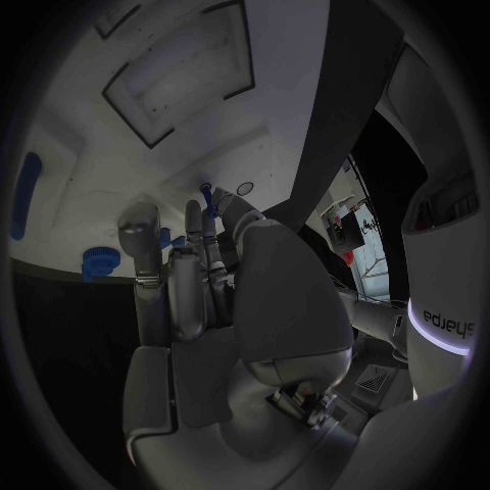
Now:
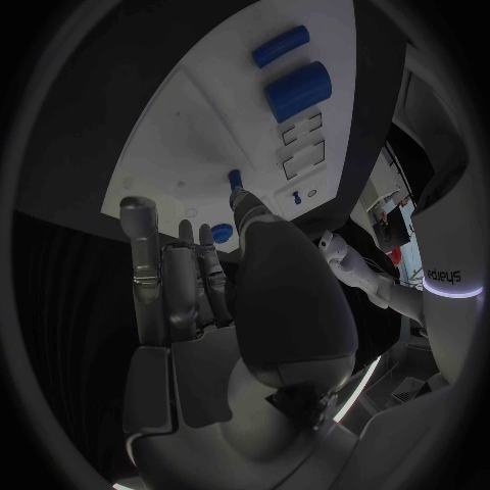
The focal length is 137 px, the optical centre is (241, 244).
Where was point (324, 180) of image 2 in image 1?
[267, 162]
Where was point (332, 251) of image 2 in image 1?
hidden
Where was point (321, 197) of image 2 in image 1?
[265, 197]
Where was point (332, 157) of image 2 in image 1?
[283, 110]
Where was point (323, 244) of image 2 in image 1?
hidden
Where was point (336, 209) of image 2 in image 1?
[289, 215]
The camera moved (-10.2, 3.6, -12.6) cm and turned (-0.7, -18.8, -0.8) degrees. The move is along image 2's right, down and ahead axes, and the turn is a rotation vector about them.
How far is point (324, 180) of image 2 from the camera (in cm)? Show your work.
Match in image 1: (267, 162)
Lens distortion: too large to triangulate
Depth ≈ 24.7 cm
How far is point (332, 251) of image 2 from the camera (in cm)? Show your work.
Match in image 1: hidden, so can't triangulate
Depth ≈ 41.3 cm
